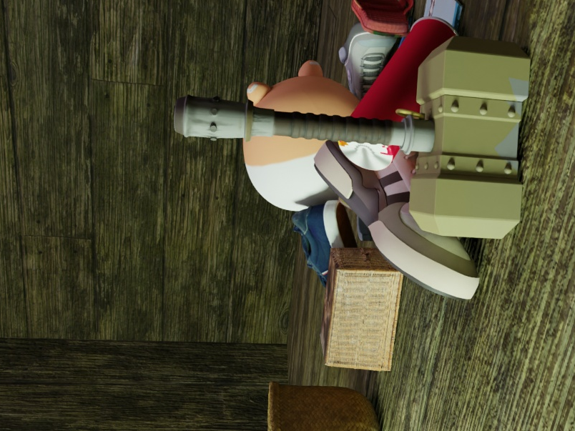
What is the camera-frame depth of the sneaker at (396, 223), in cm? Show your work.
Opposite edges: (333, 142), (455, 298)
Physical size parallel to the image plane ≈ 23.5 cm
Apparent size = √((455 − 333)² + (298 − 142)²) = 198 px
Focal length ≈ 660 px
Distance = focal length × physical size / apparent size = 660 × 23.5 / 198 = 78.3 cm
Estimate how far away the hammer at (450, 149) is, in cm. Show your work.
Opposite edges: (173, 122), (518, 142)
Physical size parallel to the image plane ≈ 33.7 cm
Apparent size = √((518 − 173)² + (142 − 122)²) = 346 px
Distance = focal length × physical size / apparent size = 660 × 33.7 / 346 = 64.3 cm
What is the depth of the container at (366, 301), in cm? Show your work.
Opposite edges: (369, 248), (353, 369)
Physical size parallel to the image plane ≈ 20.9 cm
Apparent size = √((369 − 353)² + (369 − 248)²) = 122 px
Distance = focal length × physical size / apparent size = 660 × 20.9 / 122 = 113.1 cm
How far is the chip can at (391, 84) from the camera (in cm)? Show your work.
Opposite edges: (435, 17), (356, 165)
Physical size parallel to the image plane ≈ 20.0 cm
Apparent size = √((435 − 356)² + (165 − 17)²) = 168 px
Distance = focal length × physical size / apparent size = 660 × 20.0 / 168 = 78.6 cm
